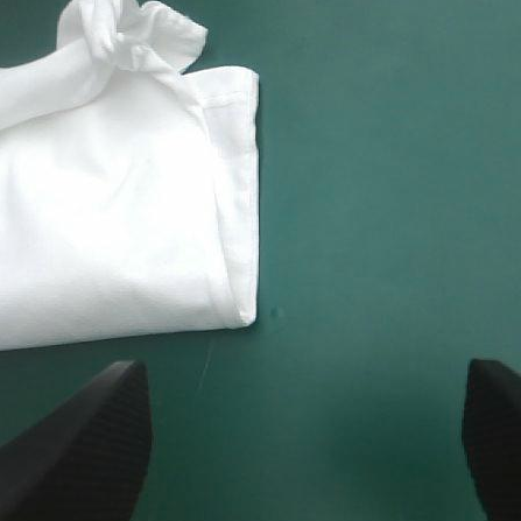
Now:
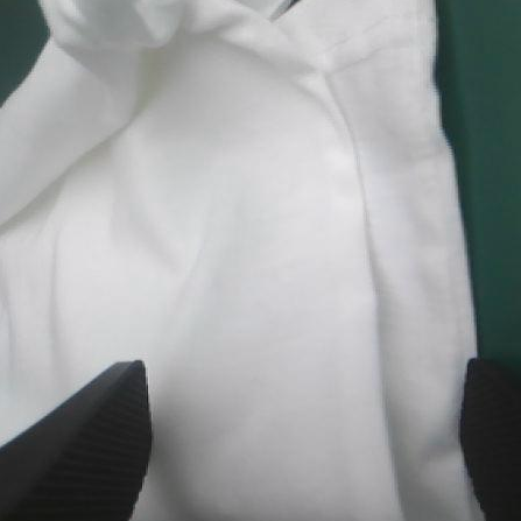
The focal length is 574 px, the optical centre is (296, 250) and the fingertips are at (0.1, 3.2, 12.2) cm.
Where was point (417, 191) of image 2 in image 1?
[240, 167]
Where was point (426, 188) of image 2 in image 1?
[244, 165]
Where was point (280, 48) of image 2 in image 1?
[184, 90]
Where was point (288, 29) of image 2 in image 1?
[187, 83]
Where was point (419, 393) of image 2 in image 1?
[231, 252]
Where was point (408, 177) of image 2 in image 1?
[236, 161]
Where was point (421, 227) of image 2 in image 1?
[239, 183]
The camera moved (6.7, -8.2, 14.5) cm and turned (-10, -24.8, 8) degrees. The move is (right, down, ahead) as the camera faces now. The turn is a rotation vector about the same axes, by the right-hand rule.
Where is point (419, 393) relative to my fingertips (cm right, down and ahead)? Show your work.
Match in image 1: (231, 252)
Lens distortion: small
Corrected for the turn = (231, 252) rotated by (10, 24.8, -8) degrees = (480, 139)
Disparity in y = 139 − 393 = -254 px
Pixels from centre = 139 − 250 = -111 px
Depth = (focal length × move down − pixels from centre × move ahead) / disparity = (574 × (-8.2) − (-111) × 14.5) / (-254) = (-4706.8 − (-1609.5)) / (-254) = -3097.3 / (-254) = 12.2 cm
Right of the camera = (x − centre x) × depth / focal length = (419 − 296) × 12.2 / 574 = 2.6 cm
Down from the camera = (y − centre y) × depth / focal length = (393 − 250) × 12.2 / 574 = 3.0 cm
From the fingertips = (right, down, depth) − fingertips = (2.6, 3.0, 12.2) − (0.1, 3.2, 12.2) = (2.5, -0.2, 0.0) cm
Would closing now pinch that exact spot? maybe
